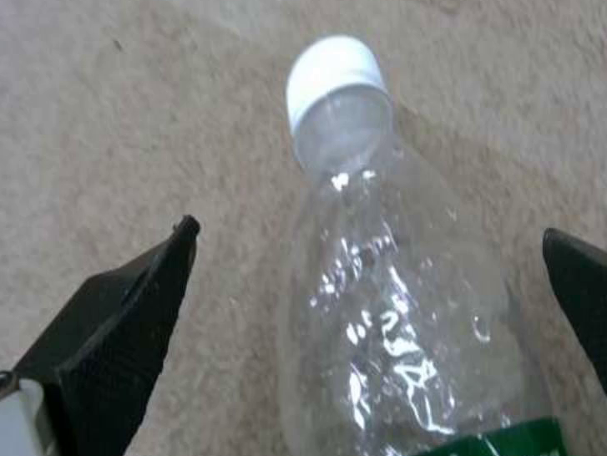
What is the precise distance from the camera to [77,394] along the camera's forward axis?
72mm

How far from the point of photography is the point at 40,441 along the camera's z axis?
0.211ft

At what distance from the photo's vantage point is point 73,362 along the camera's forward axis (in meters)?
0.072

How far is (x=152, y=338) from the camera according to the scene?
96 mm

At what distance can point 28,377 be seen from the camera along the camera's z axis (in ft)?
0.234

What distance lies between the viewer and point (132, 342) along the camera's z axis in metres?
0.088

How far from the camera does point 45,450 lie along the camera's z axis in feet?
0.214
